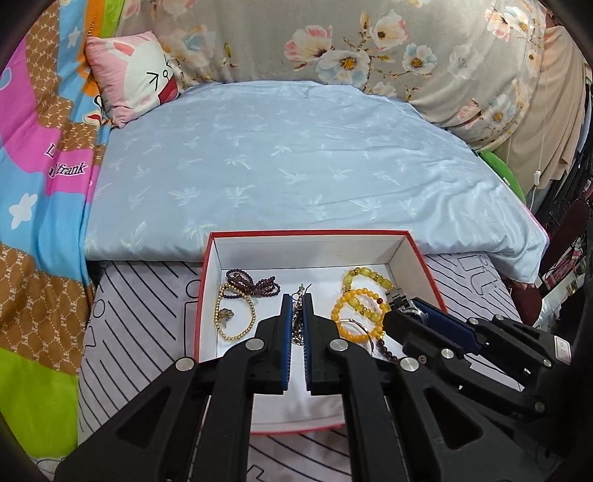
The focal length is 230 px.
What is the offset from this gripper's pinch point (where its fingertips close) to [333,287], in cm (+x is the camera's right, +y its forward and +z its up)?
(4.5, 13.7, -2.2)

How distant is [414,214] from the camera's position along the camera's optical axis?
1.071 feet

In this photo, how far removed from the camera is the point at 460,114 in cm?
75.8

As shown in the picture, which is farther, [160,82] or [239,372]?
[160,82]

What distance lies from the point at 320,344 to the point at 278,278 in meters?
0.188

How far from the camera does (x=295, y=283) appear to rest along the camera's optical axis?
0.265m

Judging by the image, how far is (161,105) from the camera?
0.574m

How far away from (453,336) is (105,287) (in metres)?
0.362

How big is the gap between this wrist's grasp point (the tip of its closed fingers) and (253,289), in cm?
12.4

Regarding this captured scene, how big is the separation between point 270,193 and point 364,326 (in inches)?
8.43

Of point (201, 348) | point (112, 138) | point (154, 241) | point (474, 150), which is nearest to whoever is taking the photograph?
point (201, 348)

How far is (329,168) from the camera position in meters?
0.383

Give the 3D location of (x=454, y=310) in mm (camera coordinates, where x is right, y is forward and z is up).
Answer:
(222, 254, -98)

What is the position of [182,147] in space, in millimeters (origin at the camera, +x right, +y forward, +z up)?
(-225, 381, 184)

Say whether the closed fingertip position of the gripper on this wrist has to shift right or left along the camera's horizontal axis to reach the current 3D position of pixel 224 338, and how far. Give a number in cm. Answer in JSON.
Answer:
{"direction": "left", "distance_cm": 7.3}

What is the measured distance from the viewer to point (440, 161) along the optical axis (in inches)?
20.64

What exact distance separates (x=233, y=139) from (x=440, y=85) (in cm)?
97.1

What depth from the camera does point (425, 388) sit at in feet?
0.168

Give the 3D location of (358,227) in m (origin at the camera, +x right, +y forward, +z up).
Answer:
(0.082, 0.297, 0.018)

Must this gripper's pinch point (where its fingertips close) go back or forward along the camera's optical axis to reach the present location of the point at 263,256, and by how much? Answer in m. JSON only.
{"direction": "forward", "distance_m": 0.124}

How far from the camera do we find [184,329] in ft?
0.685

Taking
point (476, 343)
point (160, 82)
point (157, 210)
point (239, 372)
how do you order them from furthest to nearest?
1. point (160, 82)
2. point (157, 210)
3. point (476, 343)
4. point (239, 372)

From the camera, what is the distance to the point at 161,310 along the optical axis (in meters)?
0.218

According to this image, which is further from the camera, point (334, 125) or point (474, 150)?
point (474, 150)

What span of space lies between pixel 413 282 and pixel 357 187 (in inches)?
7.11

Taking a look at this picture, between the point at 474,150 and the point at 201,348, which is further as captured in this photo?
the point at 474,150

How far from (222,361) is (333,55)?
100.2cm
